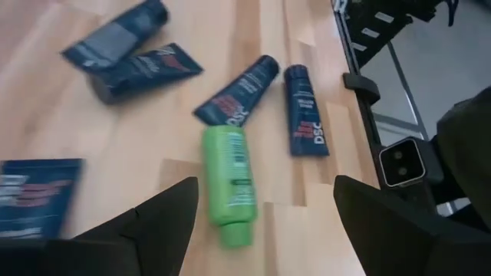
**At what distance from the camera does the tube appear, in cm? No need to be exact.**
25 cm

**How wide does the tube measure, in cm? No need to be exact.**
4 cm

